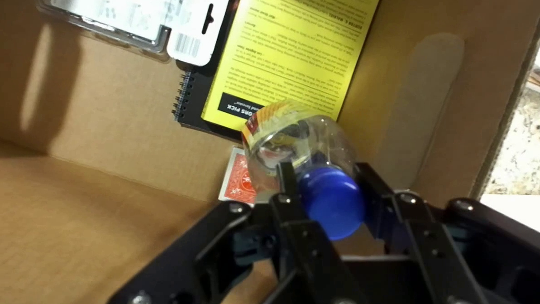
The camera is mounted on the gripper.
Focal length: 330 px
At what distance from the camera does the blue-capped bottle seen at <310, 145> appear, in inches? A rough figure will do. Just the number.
7
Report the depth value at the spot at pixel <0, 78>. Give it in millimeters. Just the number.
344
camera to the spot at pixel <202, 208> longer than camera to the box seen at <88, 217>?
yes
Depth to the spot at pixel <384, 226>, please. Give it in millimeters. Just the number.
130
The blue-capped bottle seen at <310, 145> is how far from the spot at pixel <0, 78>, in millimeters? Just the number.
349
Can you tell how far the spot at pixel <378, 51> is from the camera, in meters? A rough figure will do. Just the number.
0.33
